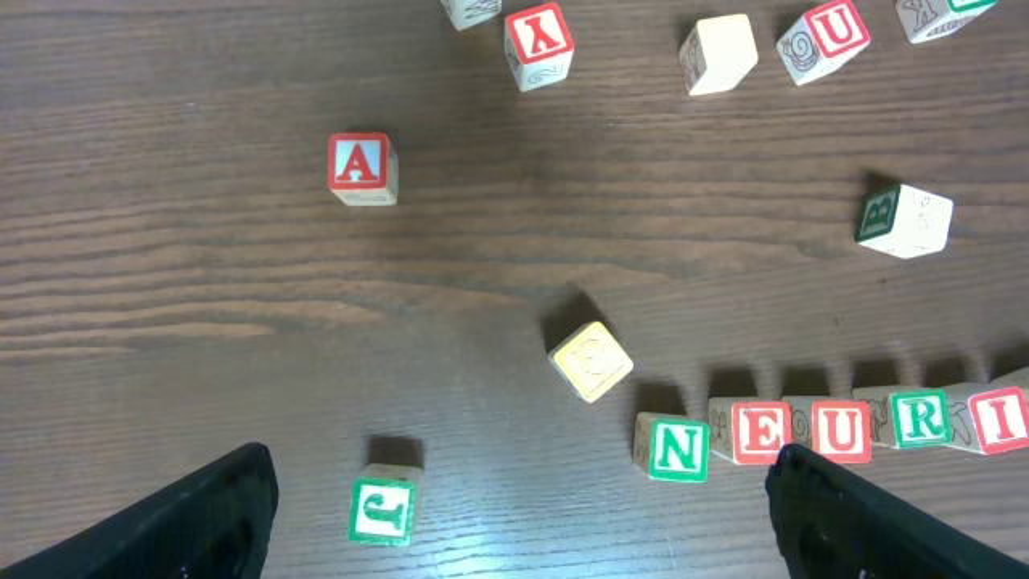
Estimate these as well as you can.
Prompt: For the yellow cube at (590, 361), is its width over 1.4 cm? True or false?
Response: True.

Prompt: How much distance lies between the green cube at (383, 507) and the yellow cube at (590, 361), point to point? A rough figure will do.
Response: 12 cm.

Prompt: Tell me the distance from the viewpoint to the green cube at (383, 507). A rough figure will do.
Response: 25 cm.

